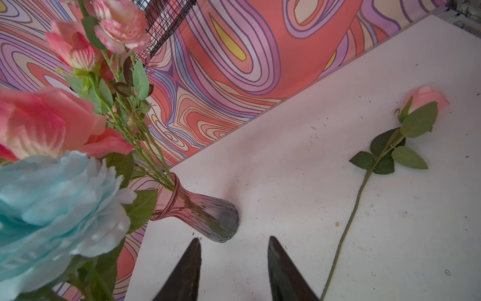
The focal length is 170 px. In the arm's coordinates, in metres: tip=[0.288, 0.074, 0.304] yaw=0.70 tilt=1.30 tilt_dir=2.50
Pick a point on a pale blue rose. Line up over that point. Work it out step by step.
Pale blue rose: pixel (64, 217)
Going straight down, the gripper lands at: (350, 290)
Gap right in the image ≈ -0.045 m
Gap up in the image ≈ 0.006 m
Image right, in the arm's axes = (cos(yaw), sin(yaw)) = (cos(0.70), sin(0.70)) = (0.765, 0.644)
Image up, in the arm's axes = (-sin(yaw), cos(yaw)) = (-0.644, 0.765)
Move = gap right × image right + gap up × image up = -0.045 × (0.765, 0.644) + 0.006 × (-0.644, 0.765) = (-0.038, -0.024) m
Goal = tip + move = (0.288, 0.074) + (-0.038, -0.024) = (0.250, 0.050) m
Distance to move = √((-0.038)² + (-0.024)²) = 0.045 m
Already lined up (within 0.02 m)? 0.045 ≥ 0.02, so no
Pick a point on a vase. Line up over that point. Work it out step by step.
Vase: pixel (211, 214)
Going straight down, the gripper lands at: (350, 290)
Gap right in the image ≈ -0.217 m
Gap up in the image ≈ 0.142 m
Image right, in the arm's axes = (cos(yaw), sin(yaw)) = (cos(0.70), sin(0.70)) = (0.765, 0.644)
Image up, in the arm's axes = (-sin(yaw), cos(yaw)) = (-0.644, 0.765)
Move = gap right × image right + gap up × image up = -0.217 × (0.765, 0.644) + 0.142 × (-0.644, 0.765) = (-0.257, -0.031) m
Goal = tip + move = (0.288, 0.074) + (-0.257, -0.031) = (0.031, 0.043) m
Distance to move = √((-0.257)² + (-0.031)²) = 0.259 m
Already lined up (within 0.02 m)? 0.259 ≥ 0.02, so no
